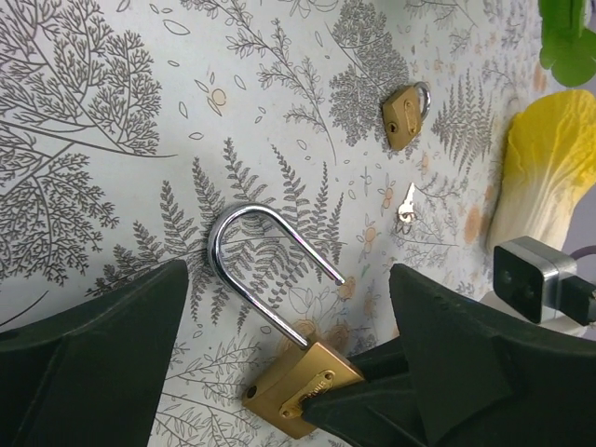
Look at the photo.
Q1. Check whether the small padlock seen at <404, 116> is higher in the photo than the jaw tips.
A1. yes

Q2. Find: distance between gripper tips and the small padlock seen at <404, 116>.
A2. 166 mm

